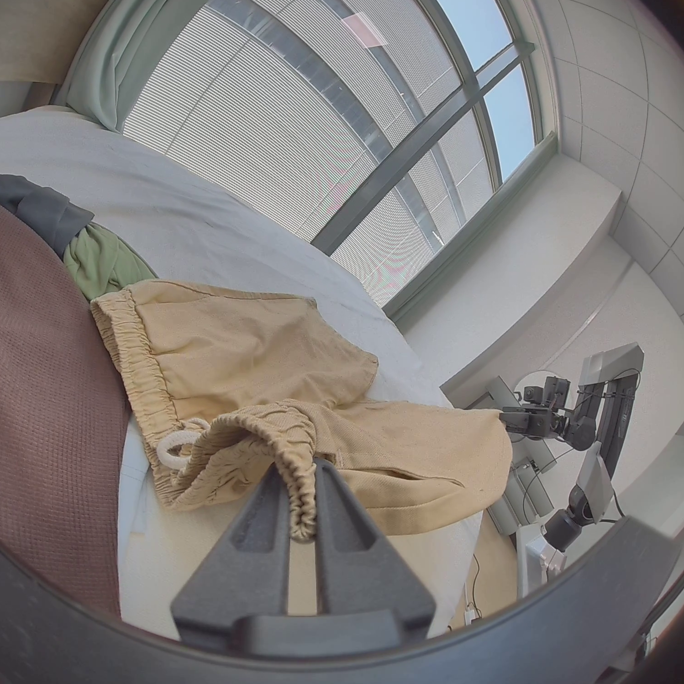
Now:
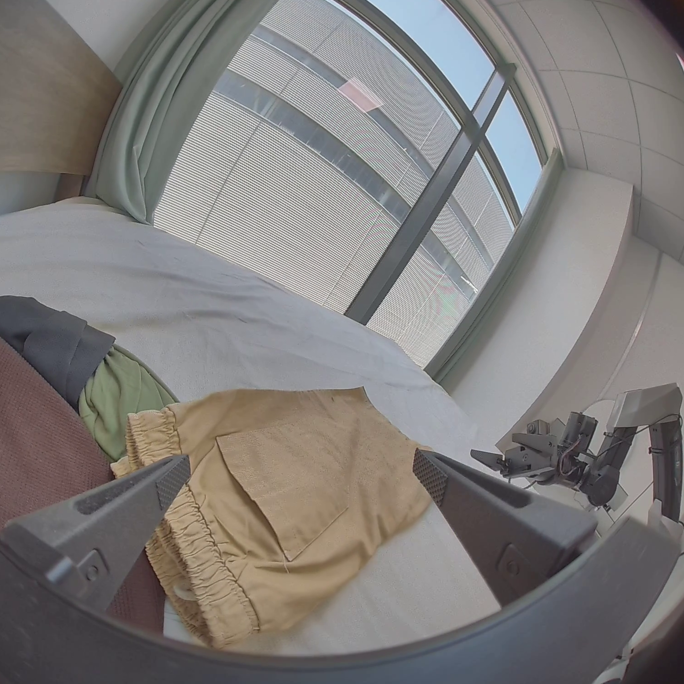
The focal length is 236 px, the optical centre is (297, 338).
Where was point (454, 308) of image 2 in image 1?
[418, 258]
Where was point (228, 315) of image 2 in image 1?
[197, 218]
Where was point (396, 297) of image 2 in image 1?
[363, 235]
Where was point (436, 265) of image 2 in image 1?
[410, 216]
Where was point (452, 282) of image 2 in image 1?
[422, 235]
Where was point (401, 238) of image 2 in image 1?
[377, 177]
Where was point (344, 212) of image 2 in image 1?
[323, 142]
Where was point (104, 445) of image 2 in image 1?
[84, 290]
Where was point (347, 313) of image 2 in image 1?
[312, 242]
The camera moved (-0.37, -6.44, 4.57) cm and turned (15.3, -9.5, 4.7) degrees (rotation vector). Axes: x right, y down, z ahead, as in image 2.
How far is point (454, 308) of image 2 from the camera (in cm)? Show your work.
Match in image 1: (418, 258)
Lens distortion: too large to triangulate
Estimated depth ≈ 178.5 cm
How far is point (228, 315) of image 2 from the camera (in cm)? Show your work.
Match in image 1: (197, 218)
Lens distortion: too large to triangulate
Estimated depth ≈ 51.4 cm
